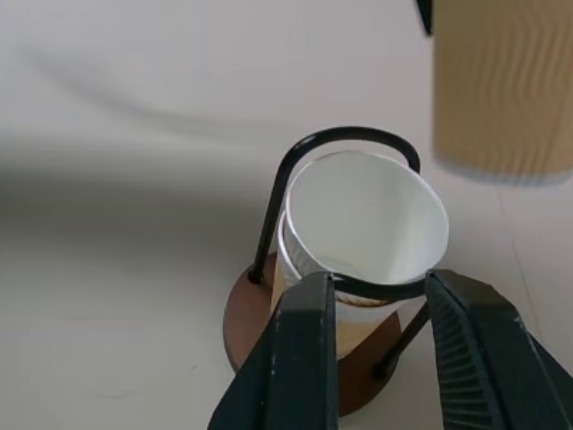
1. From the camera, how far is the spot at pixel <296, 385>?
~2.6 inches
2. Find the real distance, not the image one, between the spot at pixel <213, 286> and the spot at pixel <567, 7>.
~9.1 inches
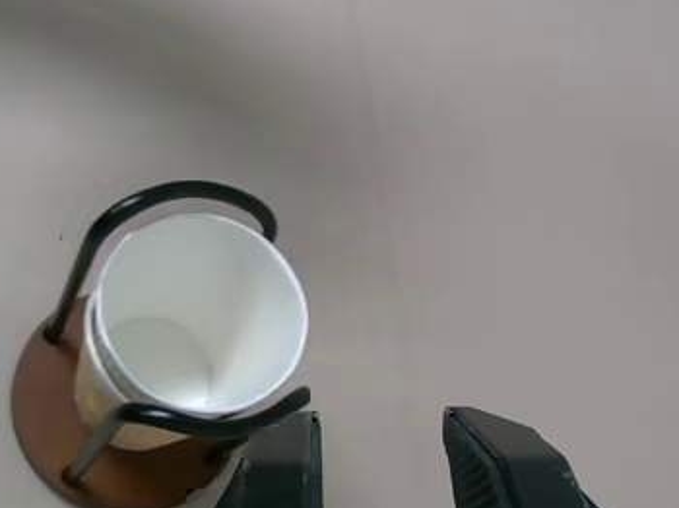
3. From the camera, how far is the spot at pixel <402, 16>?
~21.2 inches
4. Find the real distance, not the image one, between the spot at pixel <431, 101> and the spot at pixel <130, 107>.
~8.0 inches
